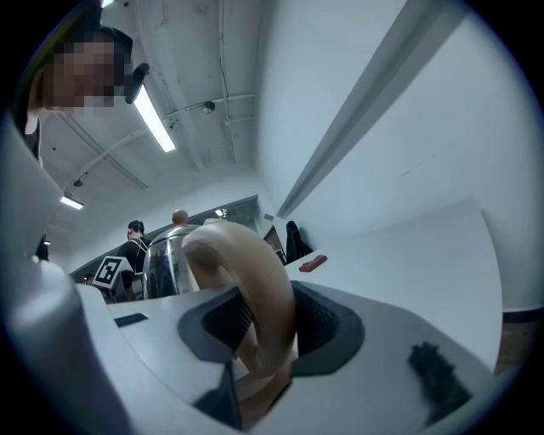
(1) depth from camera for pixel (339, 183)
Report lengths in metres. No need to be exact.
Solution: ~1.0 m
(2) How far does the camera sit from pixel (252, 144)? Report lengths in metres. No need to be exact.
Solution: ~2.5 m
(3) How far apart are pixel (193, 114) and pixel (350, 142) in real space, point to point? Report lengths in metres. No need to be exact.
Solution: ~2.4 m
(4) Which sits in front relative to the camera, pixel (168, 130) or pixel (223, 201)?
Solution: pixel (168, 130)
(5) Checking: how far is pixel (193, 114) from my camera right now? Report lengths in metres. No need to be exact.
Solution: ~1.6 m
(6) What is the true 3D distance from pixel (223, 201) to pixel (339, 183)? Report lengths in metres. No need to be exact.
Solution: ~2.5 m
